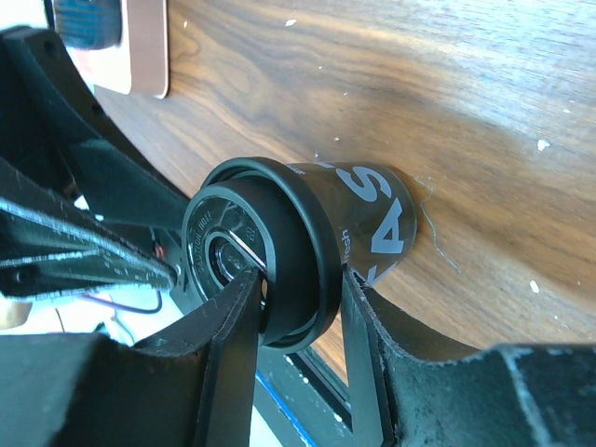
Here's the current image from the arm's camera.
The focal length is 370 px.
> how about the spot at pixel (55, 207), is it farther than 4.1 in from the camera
Yes
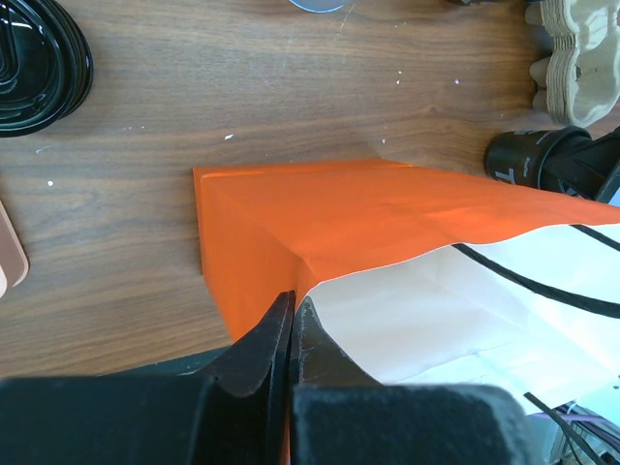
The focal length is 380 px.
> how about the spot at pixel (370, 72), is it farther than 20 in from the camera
No
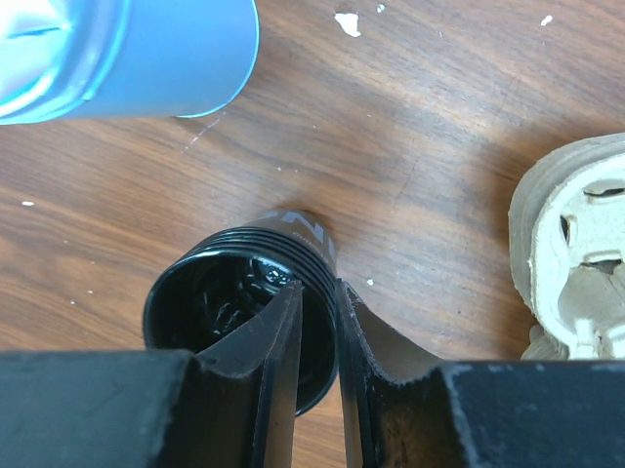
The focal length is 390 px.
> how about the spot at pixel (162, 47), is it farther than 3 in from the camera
Yes
